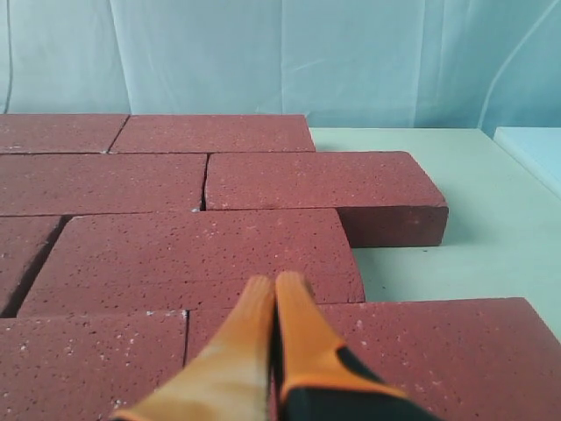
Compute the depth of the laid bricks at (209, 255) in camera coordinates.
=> approx. 338 mm
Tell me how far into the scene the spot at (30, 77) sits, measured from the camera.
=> approx. 664 mm
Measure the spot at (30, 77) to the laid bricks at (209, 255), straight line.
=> approx. 511 mm
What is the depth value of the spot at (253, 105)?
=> approx. 698 mm
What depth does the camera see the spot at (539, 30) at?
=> approx. 660 mm
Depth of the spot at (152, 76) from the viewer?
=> approx. 668 mm
